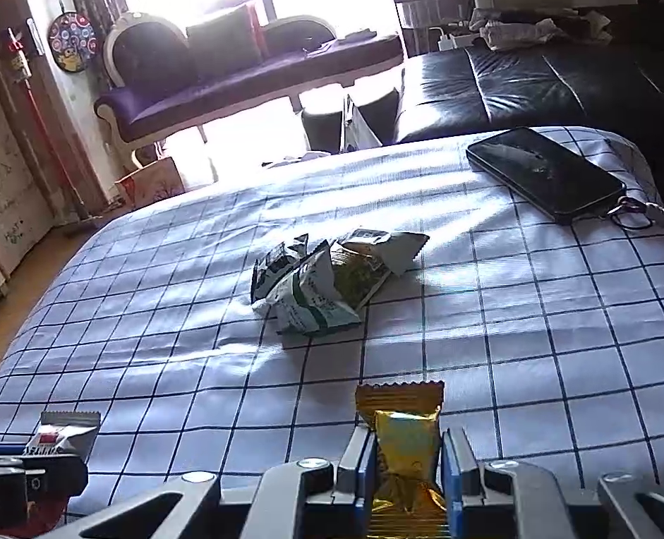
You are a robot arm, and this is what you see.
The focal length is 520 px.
Operator: i need the depth for the surface at 636,173
Answer in mm. Roughly is fine.
Robot: 474
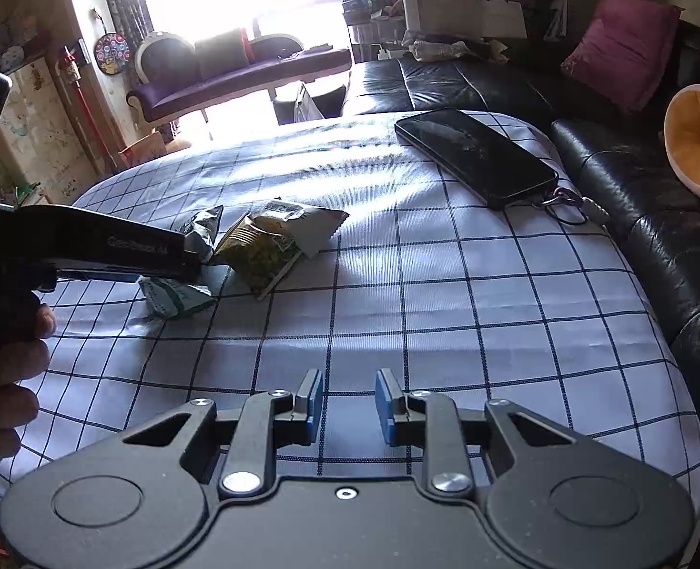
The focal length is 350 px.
Operator: i need the depth for the surface at 328,365
Answer in mm. Roughly is fine.
Robot: 188
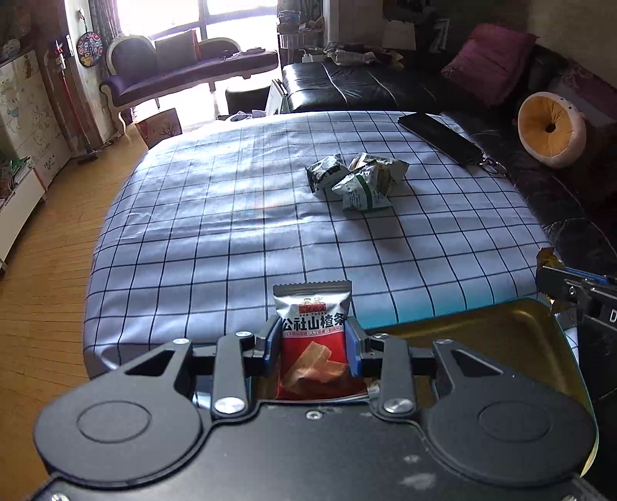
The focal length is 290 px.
Operator: i need the depth for the surface at 337,172
Answer in mm. Roughly is fine.
Robot: 373
